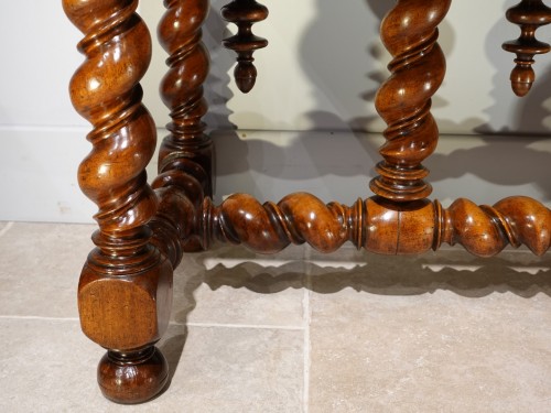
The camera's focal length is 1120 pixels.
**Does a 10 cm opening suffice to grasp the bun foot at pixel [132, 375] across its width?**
yes

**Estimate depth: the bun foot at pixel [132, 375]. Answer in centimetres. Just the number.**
99.4

